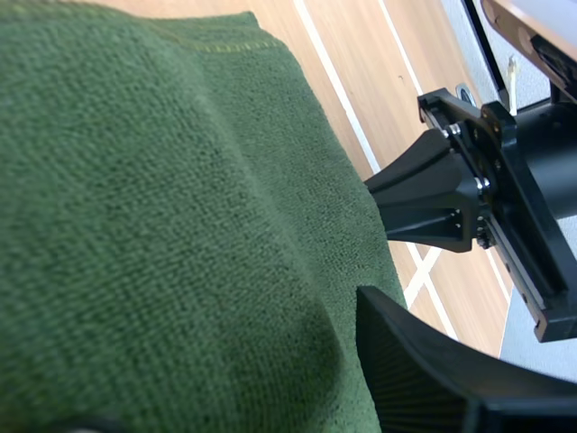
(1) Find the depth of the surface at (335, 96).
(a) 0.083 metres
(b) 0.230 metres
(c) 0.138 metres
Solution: b
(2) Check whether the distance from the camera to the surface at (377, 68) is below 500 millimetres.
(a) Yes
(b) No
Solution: a
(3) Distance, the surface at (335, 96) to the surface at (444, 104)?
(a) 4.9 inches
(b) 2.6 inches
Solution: b
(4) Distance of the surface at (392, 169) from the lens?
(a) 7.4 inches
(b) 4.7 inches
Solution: a
